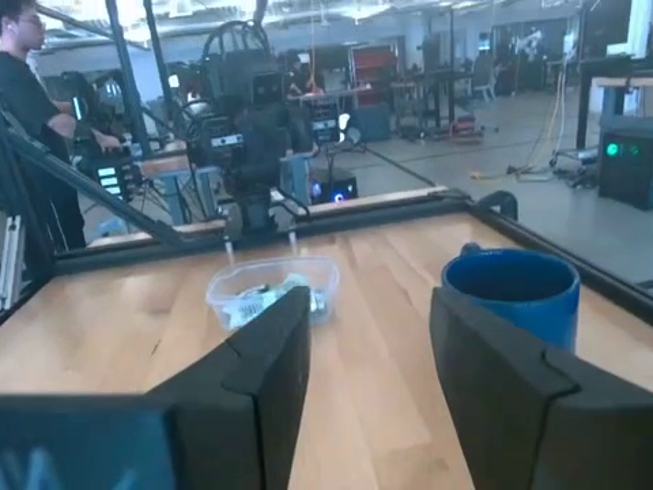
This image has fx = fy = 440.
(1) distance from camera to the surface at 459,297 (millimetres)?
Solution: 99 millimetres.
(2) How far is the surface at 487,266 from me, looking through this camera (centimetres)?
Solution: 38.6 centimetres.
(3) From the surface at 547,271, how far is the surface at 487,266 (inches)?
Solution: 1.9 inches.
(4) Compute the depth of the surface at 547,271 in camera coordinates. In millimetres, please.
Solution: 359 millimetres.
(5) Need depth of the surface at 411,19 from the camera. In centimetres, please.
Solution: 414.2 centimetres.
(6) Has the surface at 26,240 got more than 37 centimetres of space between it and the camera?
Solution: Yep.
